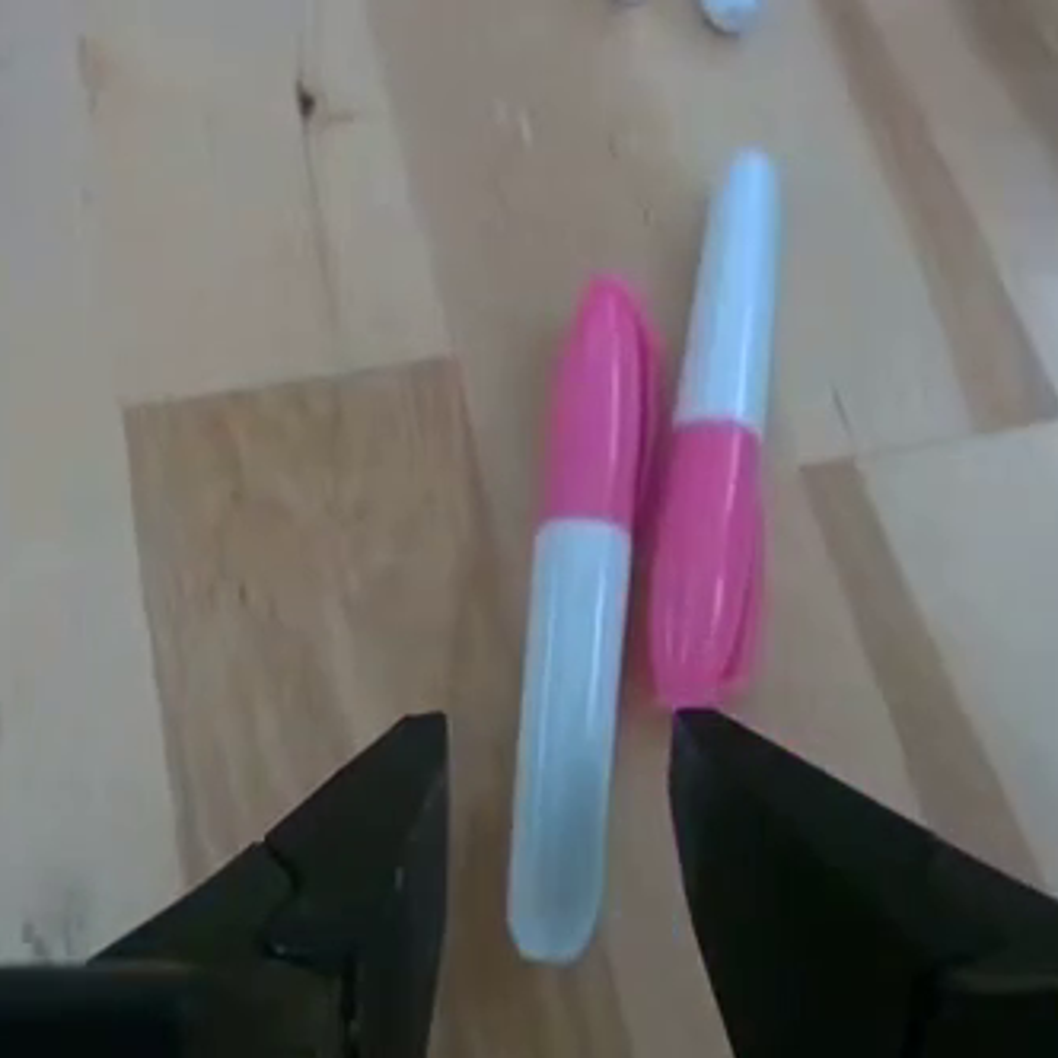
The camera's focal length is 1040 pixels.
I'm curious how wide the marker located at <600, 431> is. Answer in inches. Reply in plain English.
The physical width of the marker located at <600, 431> comes out to 0.4 inches.
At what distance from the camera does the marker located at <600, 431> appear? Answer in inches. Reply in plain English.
The estimated depth of the marker located at <600, 431> from the camera is 5.2 inches.
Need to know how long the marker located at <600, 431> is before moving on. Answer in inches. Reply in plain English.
The span of the marker located at <600, 431> along its longest direction is 3.5 inches.
